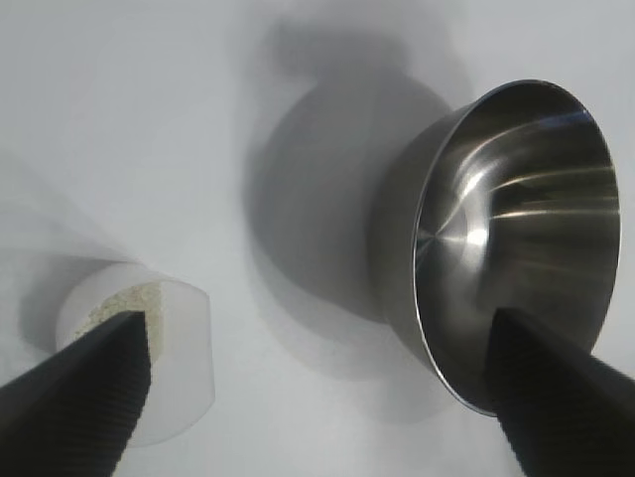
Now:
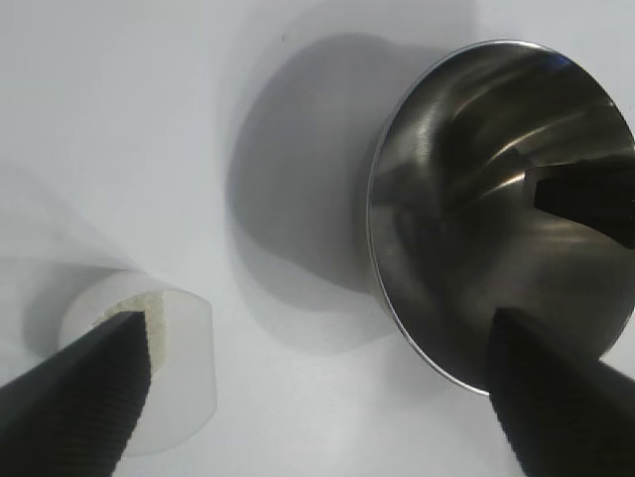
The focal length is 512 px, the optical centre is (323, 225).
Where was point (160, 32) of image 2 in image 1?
[157, 21]
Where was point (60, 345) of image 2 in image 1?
[56, 336]
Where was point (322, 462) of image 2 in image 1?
[320, 454]
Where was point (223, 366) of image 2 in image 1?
[221, 358]
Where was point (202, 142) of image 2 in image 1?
[200, 133]
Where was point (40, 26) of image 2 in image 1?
[35, 14]
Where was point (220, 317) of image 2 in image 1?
[218, 309]
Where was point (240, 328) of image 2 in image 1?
[238, 320]
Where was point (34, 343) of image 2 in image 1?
[30, 334]
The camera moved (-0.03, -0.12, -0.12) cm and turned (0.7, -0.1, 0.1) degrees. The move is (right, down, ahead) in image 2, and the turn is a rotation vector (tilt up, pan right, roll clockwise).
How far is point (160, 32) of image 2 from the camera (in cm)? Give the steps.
In image 1: (157, 21)
Lens distortion: small
Corrected for the turn = (157, 21) rotated by (-0.7, 0.1, -0.1) degrees = (158, 29)
Disparity in y = 29 - 32 = -3 px, too small to triangulate
Depth ≈ 30.1 cm
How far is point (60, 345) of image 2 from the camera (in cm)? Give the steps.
In image 1: (56, 336)
Lens distortion: small
Corrected for the turn = (56, 336) rotated by (-0.7, 0.1, -0.1) degrees = (57, 343)
Disparity in x = 57 - 60 = -3 px, too small to triangulate
Depth ≈ 27.5 cm
